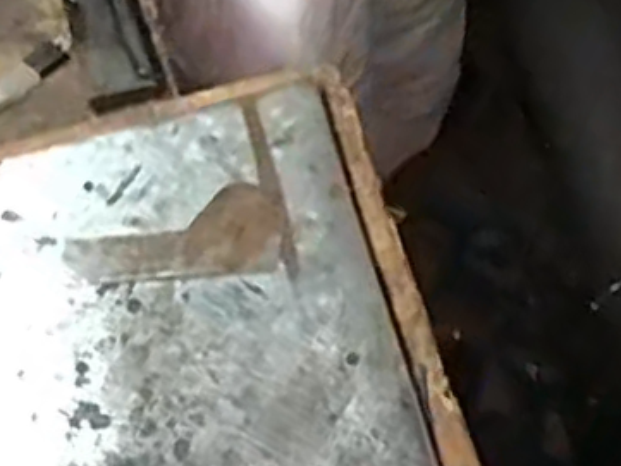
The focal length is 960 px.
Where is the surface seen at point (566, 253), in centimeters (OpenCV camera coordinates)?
(44.8, 3.7, 169.0)

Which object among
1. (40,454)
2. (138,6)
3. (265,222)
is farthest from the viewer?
(138,6)

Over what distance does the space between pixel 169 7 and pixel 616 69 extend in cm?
90.7

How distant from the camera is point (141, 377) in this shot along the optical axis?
0.555 meters

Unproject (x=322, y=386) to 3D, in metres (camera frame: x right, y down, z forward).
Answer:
(0.007, 0.087, 0.542)

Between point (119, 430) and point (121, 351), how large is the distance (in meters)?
0.049

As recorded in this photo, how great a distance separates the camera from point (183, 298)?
578 mm

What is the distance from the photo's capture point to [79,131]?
0.650 m

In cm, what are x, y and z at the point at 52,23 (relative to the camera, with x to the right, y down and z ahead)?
(-20.3, -16.5, 75.2)

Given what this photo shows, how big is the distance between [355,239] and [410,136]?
997 millimetres

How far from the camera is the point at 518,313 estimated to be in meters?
1.687

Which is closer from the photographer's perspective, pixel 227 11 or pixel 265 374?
pixel 265 374

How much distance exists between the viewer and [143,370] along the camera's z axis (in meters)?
0.557

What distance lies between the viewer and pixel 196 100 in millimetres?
655

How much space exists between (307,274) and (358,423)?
0.099m

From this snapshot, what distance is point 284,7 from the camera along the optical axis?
104.5cm

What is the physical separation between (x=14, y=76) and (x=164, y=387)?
29.8 cm

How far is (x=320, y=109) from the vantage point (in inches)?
25.10

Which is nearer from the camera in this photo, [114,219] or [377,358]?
[377,358]

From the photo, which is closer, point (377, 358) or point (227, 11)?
point (377, 358)

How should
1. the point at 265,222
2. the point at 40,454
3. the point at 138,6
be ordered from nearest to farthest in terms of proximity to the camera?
the point at 40,454 < the point at 265,222 < the point at 138,6

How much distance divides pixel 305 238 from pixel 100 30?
260mm

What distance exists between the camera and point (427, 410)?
0.533 metres
